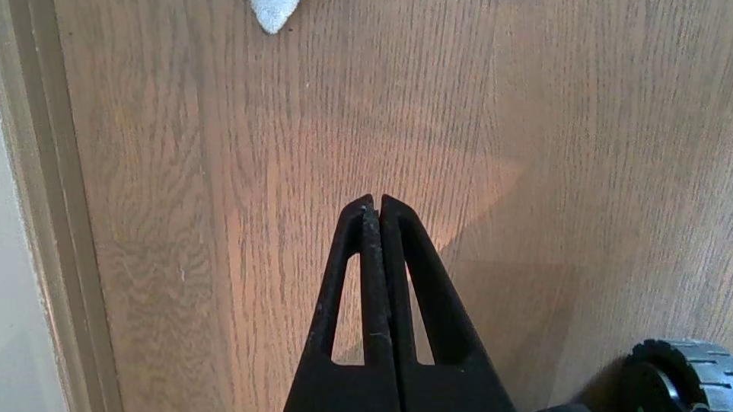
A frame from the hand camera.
The image puts the surface at (498, 71) at a depth of 44.7 cm.
The straight-line distance between the surface at (358, 30) and the surface at (695, 346) is 43.0 cm.
The depth of the surface at (731, 372) is 45.2 cm.
The distance from the camera to the surface at (250, 150) comes out to 45.9 cm.
The actual distance between the surface at (731, 372) and the surface at (498, 71) is close to 33.7 cm.
The z-distance from the camera to the surface at (705, 122) is 46.8 cm.
The range from the camera to the surface at (695, 346) is 48.5 cm.
Seen from the camera, the surface at (467, 125) lies at a depth of 46.2 cm.
